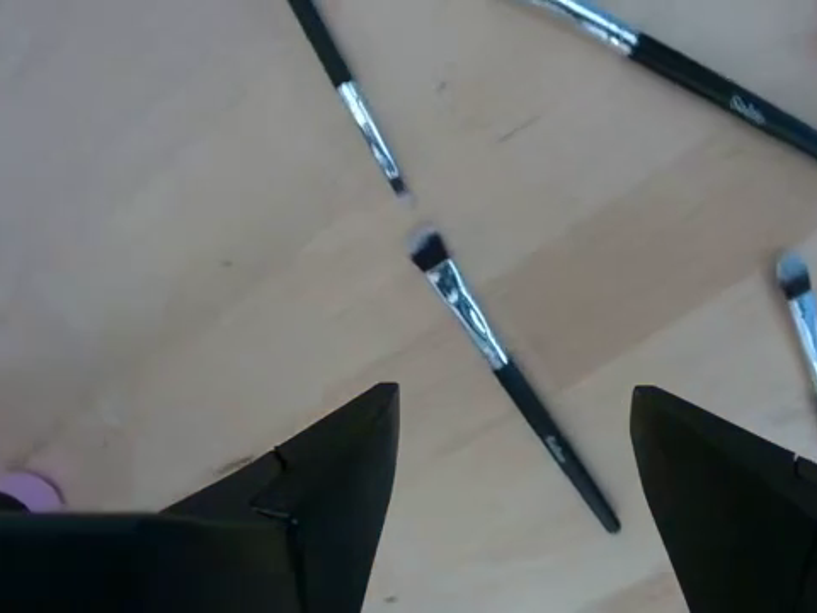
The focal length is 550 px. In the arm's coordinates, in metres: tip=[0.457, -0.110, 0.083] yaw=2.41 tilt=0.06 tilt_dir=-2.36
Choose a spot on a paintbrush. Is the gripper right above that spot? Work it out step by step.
Paintbrush: pixel (433, 261)
Where the gripper would land: (492, 298)
Offset right in the image: about -0.020 m
Offset up in the image: about 0.013 m
Image right, in the arm's axes = (cos(yaw), sin(yaw)) = (cos(2.41), sin(2.41)) = (-0.744, 0.668)
Image up, in the arm's axes = (-sin(yaw), cos(yaw)) = (-0.668, -0.744)
Move = offset right * image right + offset up * image up = -0.020 * (-0.744, 0.668) + 0.013 * (-0.668, -0.744) = (0.006, -0.023) m
Goal = tip + move = (0.457, -0.110) + (0.006, -0.023) = (0.463, -0.133) m
Distance to move = sqrt(0.006^2 + (-0.023)^2) = 0.024 m
Lined up (within 0.02 m)? 0.024 >= 0.02, so no
